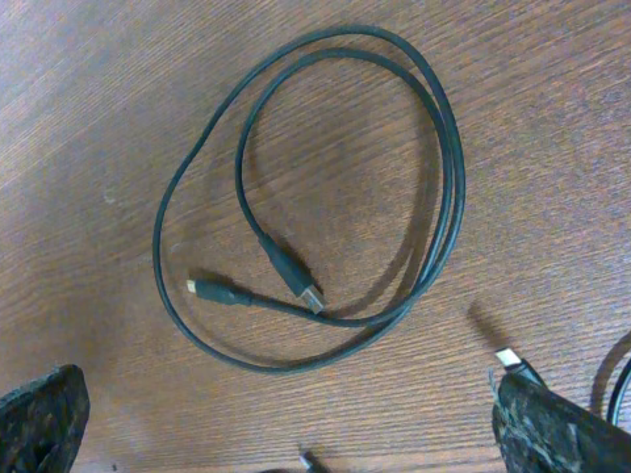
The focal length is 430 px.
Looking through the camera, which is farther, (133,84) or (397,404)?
(133,84)

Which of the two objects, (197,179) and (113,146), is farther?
(113,146)

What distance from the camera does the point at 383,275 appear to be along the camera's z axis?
21.3cm

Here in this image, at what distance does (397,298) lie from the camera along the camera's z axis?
21.1 cm

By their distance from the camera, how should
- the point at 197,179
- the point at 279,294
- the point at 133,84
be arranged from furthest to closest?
the point at 133,84 > the point at 197,179 > the point at 279,294

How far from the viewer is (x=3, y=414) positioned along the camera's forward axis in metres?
0.067

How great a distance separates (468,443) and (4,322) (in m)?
0.356

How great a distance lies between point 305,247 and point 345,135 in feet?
0.203

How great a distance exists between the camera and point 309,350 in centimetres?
23.0

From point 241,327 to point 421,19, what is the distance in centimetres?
18.7

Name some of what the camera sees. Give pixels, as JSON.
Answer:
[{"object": "coiled cable", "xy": [452, 185]}]

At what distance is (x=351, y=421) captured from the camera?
22.1 centimetres

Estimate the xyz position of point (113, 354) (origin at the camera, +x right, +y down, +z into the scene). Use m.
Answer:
(-0.140, 0.082, 0.288)

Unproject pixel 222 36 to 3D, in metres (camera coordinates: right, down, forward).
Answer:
(-0.055, -0.119, 0.249)

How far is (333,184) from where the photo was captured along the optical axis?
0.731 feet

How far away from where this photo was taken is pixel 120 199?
0.929 ft

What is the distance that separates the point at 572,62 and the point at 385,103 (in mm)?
79

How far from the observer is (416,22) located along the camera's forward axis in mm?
205
